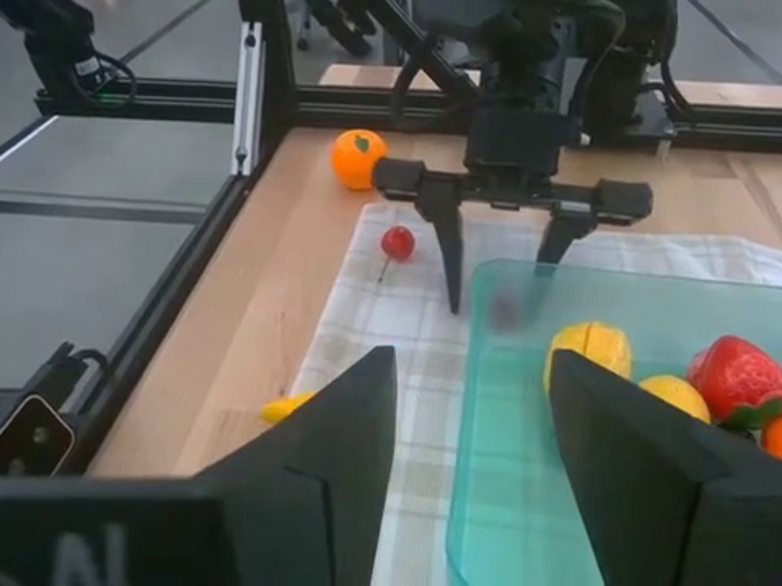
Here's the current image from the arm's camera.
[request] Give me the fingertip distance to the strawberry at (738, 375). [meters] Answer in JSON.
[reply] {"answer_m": 0.228}
